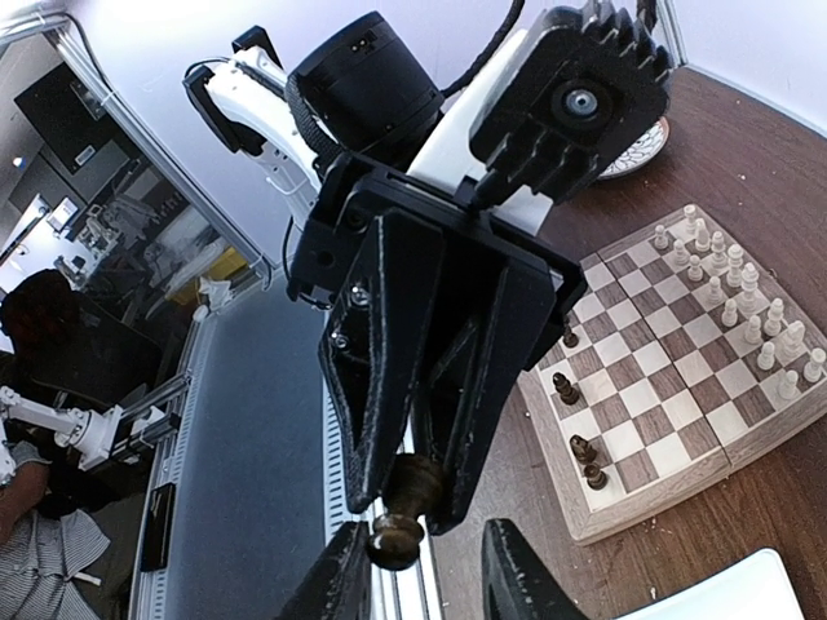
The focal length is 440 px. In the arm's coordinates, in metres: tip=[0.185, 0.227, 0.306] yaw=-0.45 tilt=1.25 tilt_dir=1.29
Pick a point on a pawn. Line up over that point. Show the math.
Pawn: at (411, 506)
Spot straight below the gripper: (427, 541)
Gap right in the image ≈ 0.001 m
Gap up in the image ≈ 0.006 m
Image right, in the arm's axes = (cos(yaw), sin(yaw)) = (cos(-0.45), sin(-0.45)) = (0.900, -0.435)
Image up, in the arm's axes = (-sin(yaw), cos(yaw)) = (0.435, 0.900)
Move = gap right * image right + gap up * image up = 0.001 * (0.900, -0.435) + 0.006 * (0.435, 0.900) = (0.004, 0.005) m
New position = tip + move = (0.185, 0.227) + (0.004, 0.005) = (0.189, 0.232) m
Distance to move = sqrt(0.004^2 + 0.005^2) = 0.006 m
Already lined up (within 0.02 m)? 0.006 < 0.02, so yes
